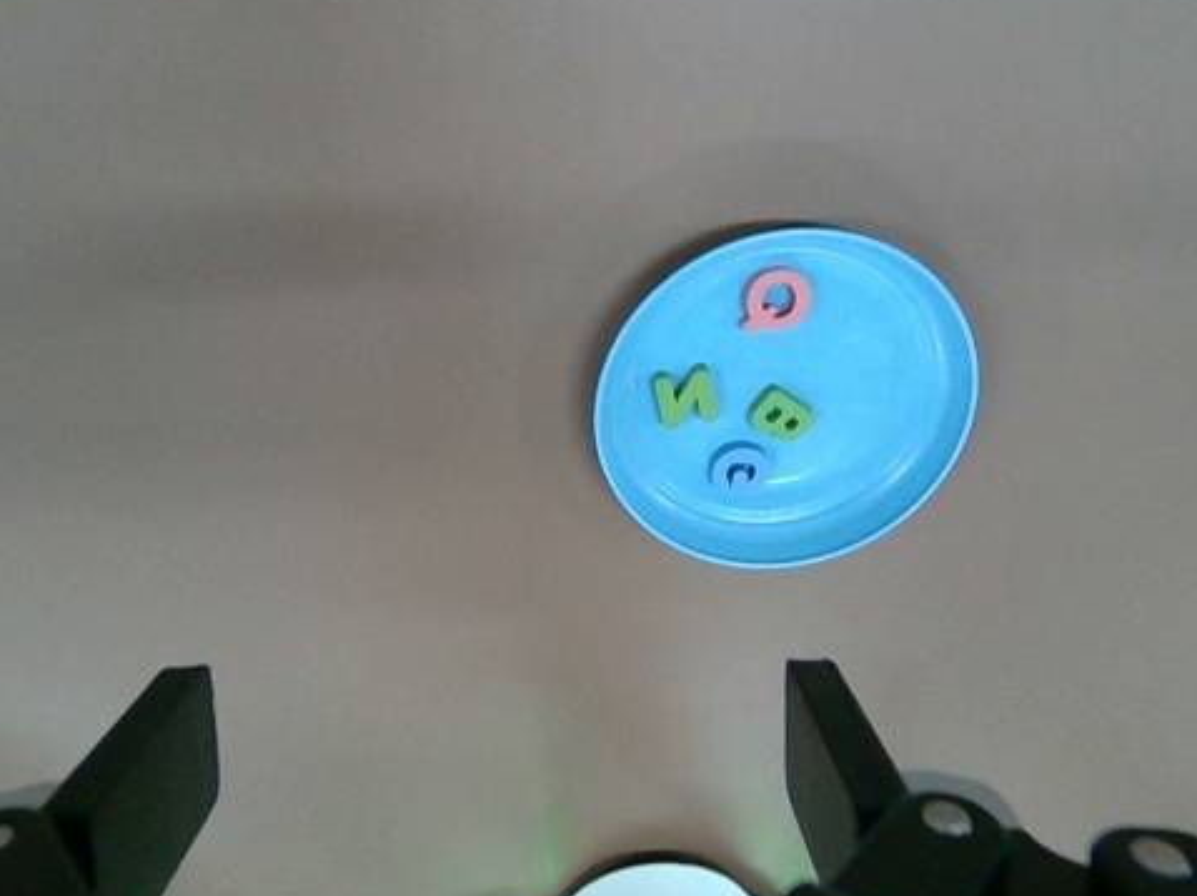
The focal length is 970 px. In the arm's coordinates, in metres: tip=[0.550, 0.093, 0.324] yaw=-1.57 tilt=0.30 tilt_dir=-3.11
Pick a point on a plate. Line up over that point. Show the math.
Plate: at (885, 384)
Spot straight below the gripper: (527, 172)
Offset right in the image ≈ 0.189 m
Offset up in the image ≈ -0.117 m
Image right, in the arm's axes = (cos(yaw), sin(yaw)) = (cos(-1.57), sin(-1.57)) = (0.001, -1.000)
Image up, in the arm's axes = (-sin(yaw), cos(yaw)) = (1.000, 0.001)
Move = offset right * image right + offset up * image up = 0.189 * (0.001, -1.000) + (-0.117) * (1.000, 0.001) = (-0.117, -0.189) m
Goal = tip + move = (0.550, 0.093) + (-0.117, -0.189) = (0.433, -0.096) m
Distance to move = sqrt((-0.117)^2 + (-0.189)^2) = 0.222 m
Lined up before the move (within 0.02 m)? 0.222 >= 0.02, so no
